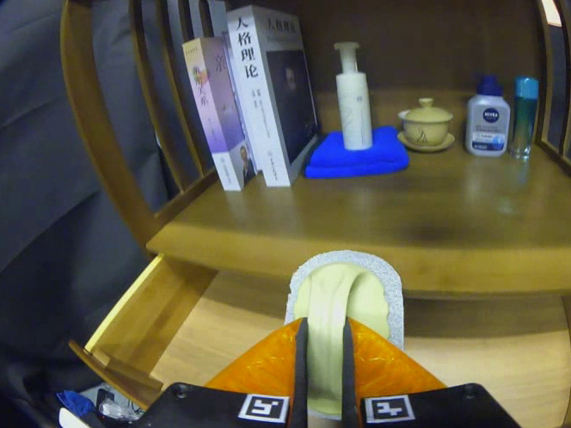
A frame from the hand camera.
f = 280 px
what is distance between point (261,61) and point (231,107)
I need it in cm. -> 9 cm
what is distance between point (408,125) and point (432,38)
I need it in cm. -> 18 cm
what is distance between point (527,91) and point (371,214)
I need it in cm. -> 30 cm
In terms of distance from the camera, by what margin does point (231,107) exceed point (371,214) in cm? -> 6 cm
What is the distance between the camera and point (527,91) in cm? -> 23 cm
